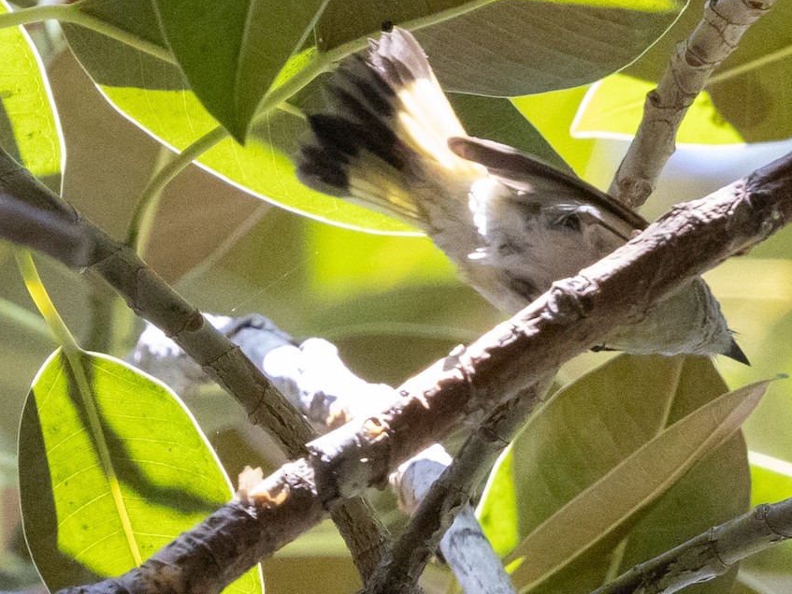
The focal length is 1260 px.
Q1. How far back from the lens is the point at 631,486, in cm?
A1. Approximately 33.2 cm.

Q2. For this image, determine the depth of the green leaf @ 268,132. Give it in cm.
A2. Approximately 32.9 cm.

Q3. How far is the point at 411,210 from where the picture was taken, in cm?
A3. Approximately 35.1 cm.

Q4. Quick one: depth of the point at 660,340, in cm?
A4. Approximately 34.2 cm.

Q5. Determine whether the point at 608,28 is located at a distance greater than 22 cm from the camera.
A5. Yes.

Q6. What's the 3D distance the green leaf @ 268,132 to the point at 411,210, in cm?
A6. Approximately 4.6 cm.

